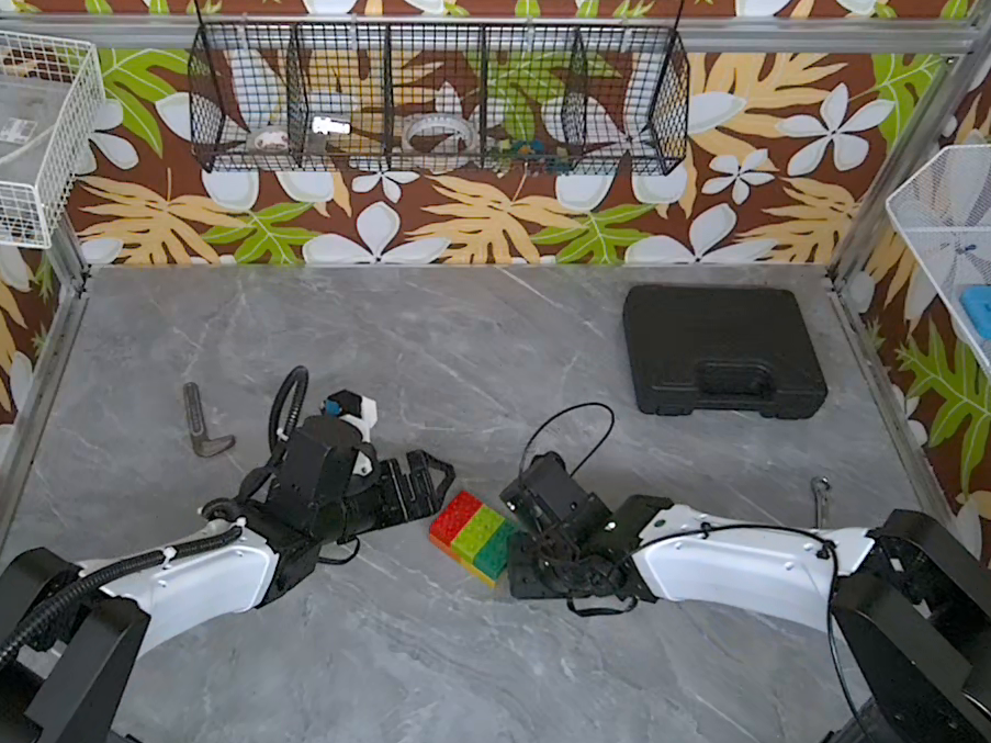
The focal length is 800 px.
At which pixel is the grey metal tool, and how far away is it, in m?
(204, 446), 1.026 m
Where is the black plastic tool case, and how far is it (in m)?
(763, 357), 1.048 m
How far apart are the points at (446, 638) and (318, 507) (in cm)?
27.7
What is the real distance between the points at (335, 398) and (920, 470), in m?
0.793
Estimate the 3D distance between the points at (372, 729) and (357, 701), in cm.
3.3
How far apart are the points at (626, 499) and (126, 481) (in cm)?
62.4
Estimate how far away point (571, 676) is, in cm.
85.8
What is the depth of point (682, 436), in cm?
105.2
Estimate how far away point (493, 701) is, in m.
0.843
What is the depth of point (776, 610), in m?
0.553
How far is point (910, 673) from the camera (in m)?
0.453
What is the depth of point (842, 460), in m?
1.020
